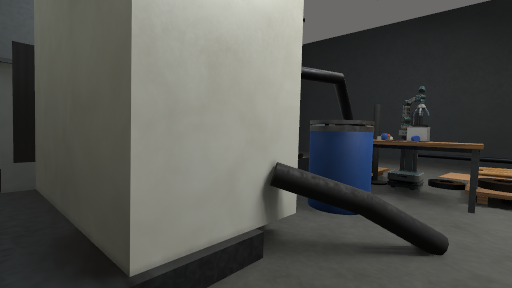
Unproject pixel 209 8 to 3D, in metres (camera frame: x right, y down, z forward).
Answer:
(-0.252, -0.735, 1.404)

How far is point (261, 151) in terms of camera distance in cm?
179.1

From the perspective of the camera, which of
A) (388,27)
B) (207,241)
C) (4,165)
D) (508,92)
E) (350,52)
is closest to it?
(207,241)

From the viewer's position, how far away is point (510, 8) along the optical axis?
747.2 centimetres

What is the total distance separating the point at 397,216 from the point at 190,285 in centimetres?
142.8

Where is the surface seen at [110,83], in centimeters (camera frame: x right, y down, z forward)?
(-71.7, -29.8, 127.6)

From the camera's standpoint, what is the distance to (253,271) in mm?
1572

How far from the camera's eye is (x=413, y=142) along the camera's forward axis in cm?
329.5

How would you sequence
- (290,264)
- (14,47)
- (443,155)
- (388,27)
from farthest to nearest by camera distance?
(388,27)
(443,155)
(14,47)
(290,264)

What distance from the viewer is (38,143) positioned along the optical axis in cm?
258.1

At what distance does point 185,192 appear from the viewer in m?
1.352

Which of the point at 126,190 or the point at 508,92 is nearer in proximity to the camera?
the point at 126,190

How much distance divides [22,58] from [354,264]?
3649mm

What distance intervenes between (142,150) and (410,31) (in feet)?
35.265

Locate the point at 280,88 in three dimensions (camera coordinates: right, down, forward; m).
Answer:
(0.181, -0.410, 1.914)

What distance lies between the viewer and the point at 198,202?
141.7 cm

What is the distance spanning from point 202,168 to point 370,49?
34.678 feet

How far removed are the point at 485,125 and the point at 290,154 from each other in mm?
8893

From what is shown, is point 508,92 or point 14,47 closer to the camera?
point 14,47

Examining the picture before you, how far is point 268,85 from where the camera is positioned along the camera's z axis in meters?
1.810

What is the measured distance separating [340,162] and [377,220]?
3.127ft

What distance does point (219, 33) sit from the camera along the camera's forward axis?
4.802ft

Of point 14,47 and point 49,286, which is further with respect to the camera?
point 14,47
